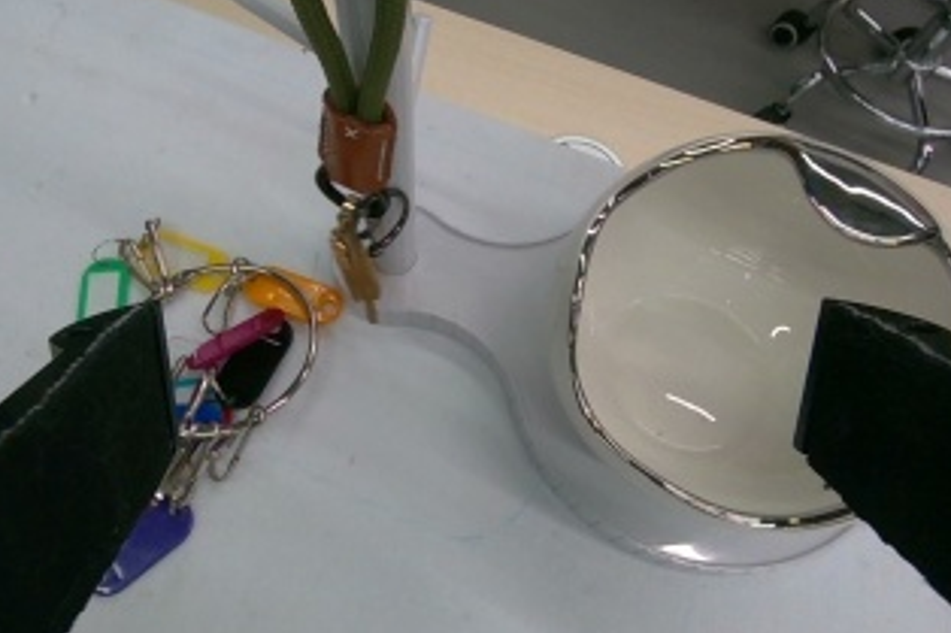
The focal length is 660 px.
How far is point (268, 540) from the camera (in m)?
0.27
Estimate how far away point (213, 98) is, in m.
0.35
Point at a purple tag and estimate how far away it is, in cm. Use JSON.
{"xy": [162, 528], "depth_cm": 26.5}
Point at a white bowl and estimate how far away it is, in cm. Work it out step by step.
Pixel: (755, 225)
Edges: (595, 520), (880, 173)
Span in the image = √((880 − 595)² + (520 − 173)²) = 449 px
Physical span ≈ 15.7 cm
Depth = focal length × physical span ÷ span in the image = 660 × 15.7 ÷ 449 = 23.1 cm
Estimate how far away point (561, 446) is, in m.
0.27
